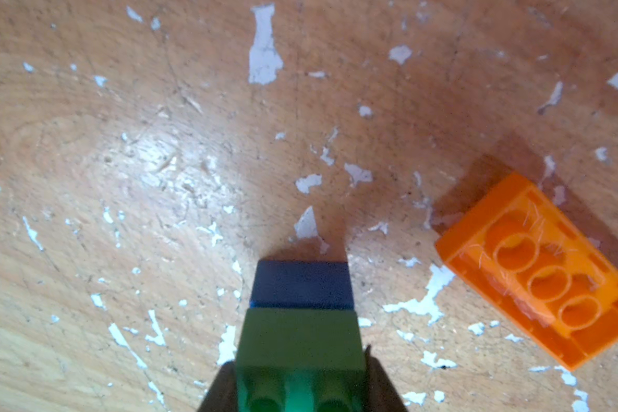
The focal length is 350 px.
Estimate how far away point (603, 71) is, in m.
0.10
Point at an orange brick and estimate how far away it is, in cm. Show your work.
Pixel: (514, 247)
Opposite edges: (507, 316), (586, 238)
Apparent span = √((586 - 507)² + (316 - 238)²) = 111 px
Actual span ≈ 3.2 cm
Depth = focal length × actual span / apparent span = 350 × 3.2 / 111 = 10.1 cm
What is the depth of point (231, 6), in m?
0.09
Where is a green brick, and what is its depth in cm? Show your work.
Pixel: (302, 361)
Opposite edges: (238, 389), (364, 391)
Apparent span = √((364 - 238)² + (391 - 389)²) = 126 px
Actual span ≈ 3.0 cm
Depth = focal length × actual span / apparent span = 350 × 3.0 / 126 = 8.3 cm
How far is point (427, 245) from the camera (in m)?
0.12
